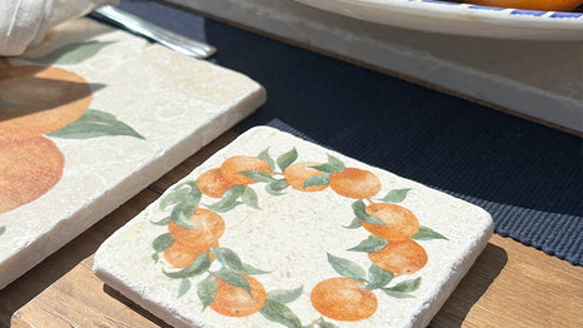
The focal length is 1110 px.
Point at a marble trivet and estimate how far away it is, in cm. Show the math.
Location: (297, 266)
Edges: (98, 251), (458, 281)
Apparent span = √((458 - 98)² + (281 - 251)²) = 361 px
Actual span ≈ 11.6 cm
Distance from the camera = focal length · actual span / apparent span = 1110 · 11.6 / 361 = 35.7 cm
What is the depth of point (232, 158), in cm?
40.0
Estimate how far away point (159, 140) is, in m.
0.415
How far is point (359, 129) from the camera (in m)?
0.439
